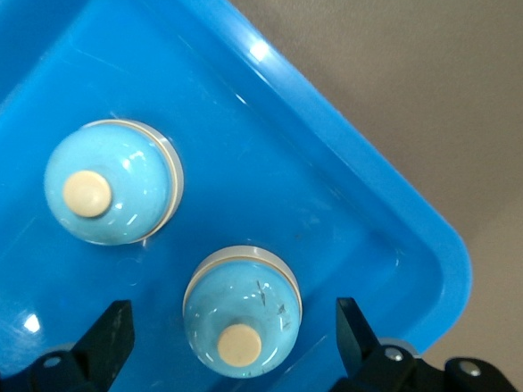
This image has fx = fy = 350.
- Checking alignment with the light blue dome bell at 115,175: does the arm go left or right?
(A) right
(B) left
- B
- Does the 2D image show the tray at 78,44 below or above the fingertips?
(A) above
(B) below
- A
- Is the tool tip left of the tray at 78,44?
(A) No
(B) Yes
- A
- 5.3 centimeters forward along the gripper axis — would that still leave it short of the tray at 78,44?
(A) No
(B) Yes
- A
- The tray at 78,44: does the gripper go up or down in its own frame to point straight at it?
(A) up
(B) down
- A
